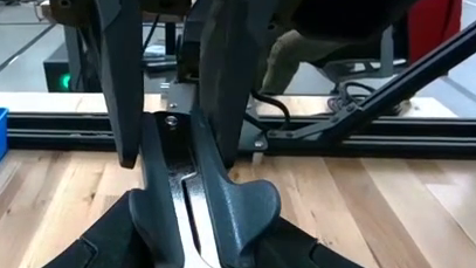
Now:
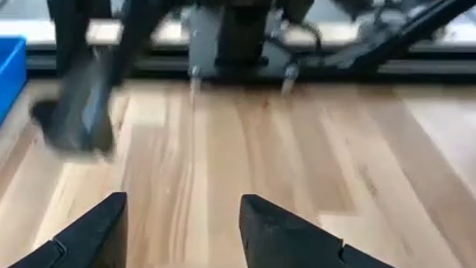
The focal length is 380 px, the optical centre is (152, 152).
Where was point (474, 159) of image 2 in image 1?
[434, 233]
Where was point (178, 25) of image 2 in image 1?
[158, 96]
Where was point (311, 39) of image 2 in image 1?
[280, 113]
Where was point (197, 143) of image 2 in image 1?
hidden
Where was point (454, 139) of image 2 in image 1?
[416, 212]
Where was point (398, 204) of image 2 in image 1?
out of view
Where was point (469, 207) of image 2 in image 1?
out of view
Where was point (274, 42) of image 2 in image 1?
[245, 116]
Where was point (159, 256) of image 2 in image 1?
out of view
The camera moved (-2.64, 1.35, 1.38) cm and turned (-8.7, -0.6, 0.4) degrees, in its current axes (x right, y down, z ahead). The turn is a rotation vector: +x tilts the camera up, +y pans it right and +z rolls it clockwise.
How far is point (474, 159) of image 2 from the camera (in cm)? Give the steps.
In image 1: (434, 233)
Lens distortion: small
Without the rotation = (434, 233) rotated by (8.7, 0.6, -0.4) degrees = (435, 173)
Shift in x = 435 - 474 = -39 px
Pixels from centre = 435 - 152 = 283 px
Depth = (focal length × move right - pixels from centre × move ahead) / shift = (380 × (-2.64) - 283 × 1.38) / (-39) = (-1003.2 - 390.54) / (-39) = -1393.74 / (-39) = 35.7 cm
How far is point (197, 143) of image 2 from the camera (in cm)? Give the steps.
In image 1: hidden, so can't triangulate
Depth by eye ≈ 38.5 cm
